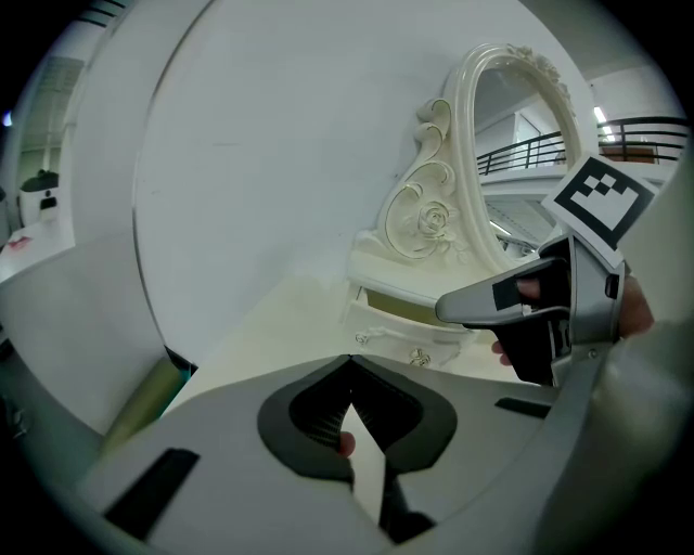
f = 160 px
Q1. Which is closer to where the photo was taken from, the surface at (436, 347) or the surface at (466, 220)? Tell me briefly.
A1. Looks like the surface at (436, 347).

Q2. Estimate depth: the surface at (478, 194). (Unit: cm) Answer in a sentence.
A2. Its depth is about 23.5 centimetres.

Q3. Would you say the surface at (286, 245) lies more than 20 centimetres from where the camera is? Write 1 for yes and 0 for no.
A3. 1

Q4. What's the straight distance from the surface at (478, 194) over to the surface at (436, 347), in cm? Tell me briefly.
A4. 27.9 centimetres or so.

Q5. Along the viewing direction, how far away is the surface at (257, 245), in cm? Tell me briefly.
A5. 33.9 centimetres.

Q6. If you measured straight from the surface at (284, 307) to the surface at (286, 245) with a ruler, what would you get, in cm? Answer in a sentence.
A6. They're about 15.4 centimetres apart.

Q7. How far away from the viewer does the surface at (259, 189) sit, in cm? Tell me briefly.
A7. Depth: 29.5 centimetres.

Q8. Along the viewing direction, how far away is the surface at (284, 307), in cm? Tell me briefly.
A8. Around 23.9 centimetres.

